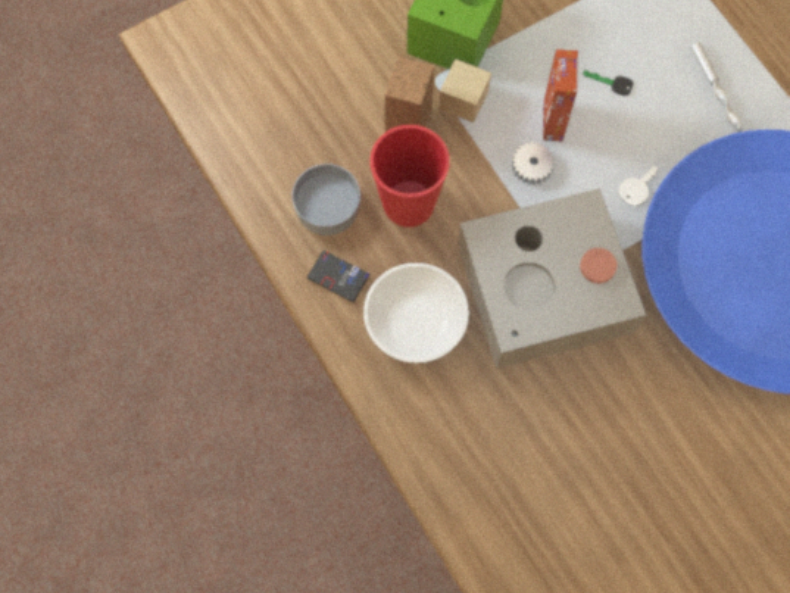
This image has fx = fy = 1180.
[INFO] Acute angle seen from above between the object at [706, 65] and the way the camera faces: 19 degrees
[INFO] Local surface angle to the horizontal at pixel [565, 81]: 0 degrees
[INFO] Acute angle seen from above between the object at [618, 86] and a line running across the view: 23 degrees
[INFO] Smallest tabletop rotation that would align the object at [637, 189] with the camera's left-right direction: 46 degrees
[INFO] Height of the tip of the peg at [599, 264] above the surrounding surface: 0.3 in
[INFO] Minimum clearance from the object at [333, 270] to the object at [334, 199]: 0.7 in
